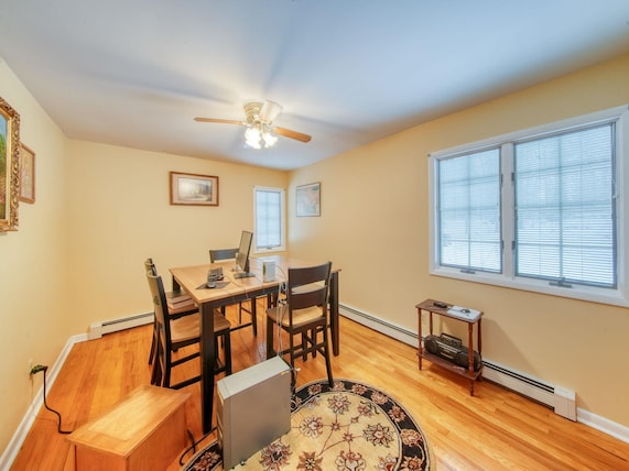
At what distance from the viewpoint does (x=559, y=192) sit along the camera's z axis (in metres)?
1.60

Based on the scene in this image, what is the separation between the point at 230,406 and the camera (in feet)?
4.11

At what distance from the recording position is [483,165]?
1.99 meters

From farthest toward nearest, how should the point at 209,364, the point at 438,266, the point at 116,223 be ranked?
1. the point at 116,223
2. the point at 438,266
3. the point at 209,364

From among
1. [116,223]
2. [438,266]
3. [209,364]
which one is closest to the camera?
[209,364]

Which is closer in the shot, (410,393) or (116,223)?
(410,393)

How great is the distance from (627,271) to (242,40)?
8.40 ft

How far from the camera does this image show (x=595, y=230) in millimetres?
1465

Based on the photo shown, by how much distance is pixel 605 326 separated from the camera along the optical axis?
4.59 ft

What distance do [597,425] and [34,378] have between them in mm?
3774

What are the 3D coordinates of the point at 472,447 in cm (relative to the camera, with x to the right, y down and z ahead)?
(94, 125, 135)

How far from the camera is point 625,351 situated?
134cm

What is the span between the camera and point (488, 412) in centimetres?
159

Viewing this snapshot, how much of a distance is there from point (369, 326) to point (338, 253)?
106 cm

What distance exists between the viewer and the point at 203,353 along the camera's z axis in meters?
1.55

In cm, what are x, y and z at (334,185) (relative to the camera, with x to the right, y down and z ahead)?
(31, -73, 345)

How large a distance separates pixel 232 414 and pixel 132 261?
2.71 m

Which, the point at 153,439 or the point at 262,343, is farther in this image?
the point at 262,343

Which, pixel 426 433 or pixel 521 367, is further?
pixel 521 367

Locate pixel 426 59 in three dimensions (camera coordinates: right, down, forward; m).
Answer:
(0.69, -1.06, 1.40)

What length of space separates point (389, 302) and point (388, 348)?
1.64 ft

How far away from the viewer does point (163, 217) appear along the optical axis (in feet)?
10.9

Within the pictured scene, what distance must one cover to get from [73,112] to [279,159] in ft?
6.98
